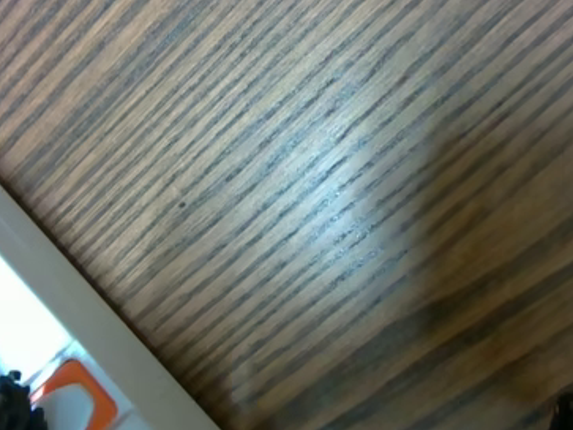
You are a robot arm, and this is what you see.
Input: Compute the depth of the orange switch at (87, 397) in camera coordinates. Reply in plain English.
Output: I'd say 10.8 centimeters.
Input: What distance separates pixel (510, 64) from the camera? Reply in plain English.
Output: Its depth is about 10.0 centimeters.
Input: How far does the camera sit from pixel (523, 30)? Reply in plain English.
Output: Its depth is about 10.0 centimeters.
